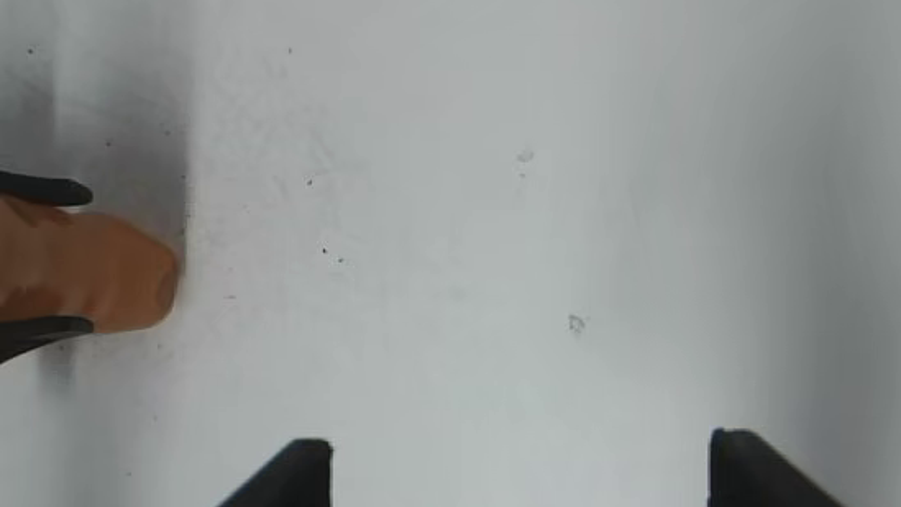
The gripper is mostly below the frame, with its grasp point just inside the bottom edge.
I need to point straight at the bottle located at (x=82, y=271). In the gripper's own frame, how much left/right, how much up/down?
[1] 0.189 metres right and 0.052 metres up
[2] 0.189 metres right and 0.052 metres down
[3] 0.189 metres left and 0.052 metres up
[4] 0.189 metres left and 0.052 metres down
4
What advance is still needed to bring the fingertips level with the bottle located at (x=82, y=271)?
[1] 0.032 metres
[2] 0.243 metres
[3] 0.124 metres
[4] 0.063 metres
2
